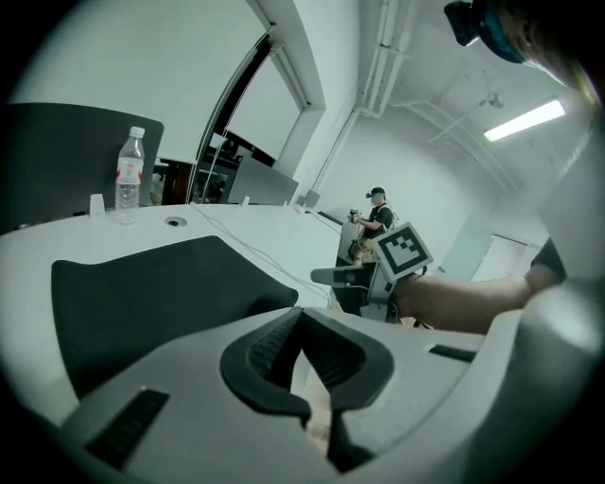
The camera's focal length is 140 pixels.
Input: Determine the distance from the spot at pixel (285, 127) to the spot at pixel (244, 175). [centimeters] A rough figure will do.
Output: 84 cm
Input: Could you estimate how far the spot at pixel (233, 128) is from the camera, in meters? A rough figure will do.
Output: 0.66 m
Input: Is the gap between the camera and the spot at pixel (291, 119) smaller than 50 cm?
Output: No
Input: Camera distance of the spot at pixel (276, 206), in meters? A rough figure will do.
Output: 1.12 m
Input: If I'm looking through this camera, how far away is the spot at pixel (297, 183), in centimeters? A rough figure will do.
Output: 128 cm
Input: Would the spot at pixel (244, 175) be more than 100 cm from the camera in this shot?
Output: No
